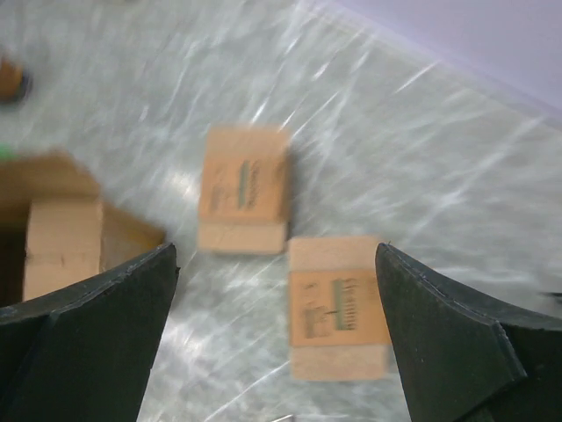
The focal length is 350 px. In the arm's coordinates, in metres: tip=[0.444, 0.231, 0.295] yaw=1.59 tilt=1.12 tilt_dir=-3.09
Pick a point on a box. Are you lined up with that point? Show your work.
Box: at (338, 330)
Spot straight below the gripper: (299, 278)
Error right in the image ≈ 0.041 m
Error up in the image ≈ -0.052 m
Image right, in the arm's axes = (cos(yaw), sin(yaw)) = (cos(1.59), sin(1.59)) = (-0.019, 1.000)
Image up, in the arm's axes = (-sin(yaw), cos(yaw)) = (-1.000, -0.019)
Move = error right · image right + error up · image up = 0.041 · (-0.019, 1.000) + (-0.052) · (-1.000, -0.019) = (0.051, 0.042) m
Goal = tip + move = (0.444, 0.231) + (0.051, 0.042) = (0.495, 0.273) m
Distance to move = √(0.051² + 0.042²) = 0.066 m
Lined up (within 0.02 m)? 0.066 ≥ 0.02, so no
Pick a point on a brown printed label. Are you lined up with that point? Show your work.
Brown printed label: at (336, 307)
Spot straight below the gripper: (299, 278)
Error right in the image ≈ 0.039 m
Error up in the image ≈ -0.029 m
Image right, in the arm's axes = (cos(yaw), sin(yaw)) = (cos(1.59), sin(1.59)) = (-0.019, 1.000)
Image up, in the arm's axes = (-sin(yaw), cos(yaw)) = (-1.000, -0.019)
Move = error right · image right + error up · image up = 0.039 · (-0.019, 1.000) + (-0.029) · (-1.000, -0.019) = (0.028, 0.040) m
Goal = tip + move = (0.444, 0.231) + (0.028, 0.040) = (0.472, 0.271) m
Distance to move = √(0.028² + 0.040²) = 0.049 m
Lined up (within 0.02 m)? 0.049 ≥ 0.02, so no
